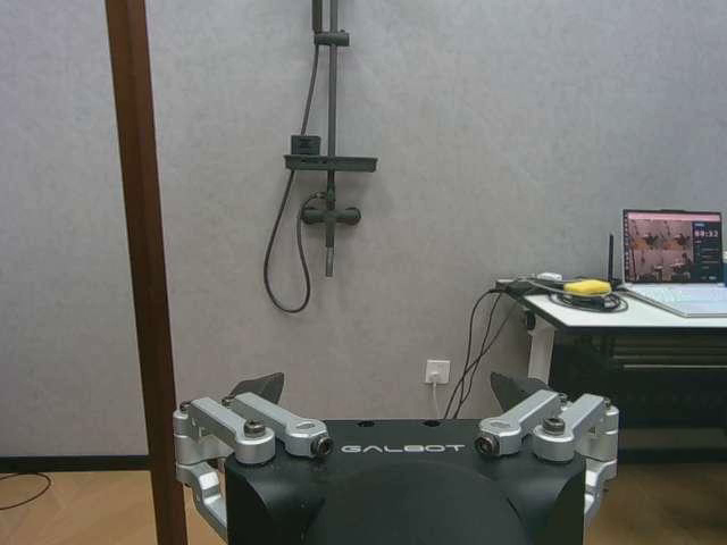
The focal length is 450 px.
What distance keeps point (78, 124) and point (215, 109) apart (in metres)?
0.434

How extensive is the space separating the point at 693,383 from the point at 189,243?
1.768 meters

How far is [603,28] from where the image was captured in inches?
56.31

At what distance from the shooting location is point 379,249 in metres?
1.540

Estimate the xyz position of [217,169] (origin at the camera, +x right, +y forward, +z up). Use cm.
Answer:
(-48.4, 145.3, 35.6)

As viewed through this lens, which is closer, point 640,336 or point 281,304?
point 640,336

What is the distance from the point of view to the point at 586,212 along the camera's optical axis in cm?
155.6

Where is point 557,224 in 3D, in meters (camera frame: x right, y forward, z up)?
(0.669, 1.559, 0.191)

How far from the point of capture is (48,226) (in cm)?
146.4

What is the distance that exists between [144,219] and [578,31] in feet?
4.772

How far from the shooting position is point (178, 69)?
54.50 inches

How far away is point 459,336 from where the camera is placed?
1.624 metres

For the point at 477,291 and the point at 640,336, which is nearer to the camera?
the point at 640,336

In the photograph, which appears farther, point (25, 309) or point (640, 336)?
point (25, 309)

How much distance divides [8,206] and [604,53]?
2.011m

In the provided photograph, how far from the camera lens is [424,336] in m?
1.616

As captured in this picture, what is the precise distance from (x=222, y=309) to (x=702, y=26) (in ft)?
6.066

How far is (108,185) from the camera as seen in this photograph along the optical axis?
144.7 centimetres

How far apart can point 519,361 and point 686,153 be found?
3.029 ft

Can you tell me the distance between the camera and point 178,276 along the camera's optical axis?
4.985ft

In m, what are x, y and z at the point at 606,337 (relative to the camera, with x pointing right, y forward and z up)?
(0.627, 1.162, -0.154)
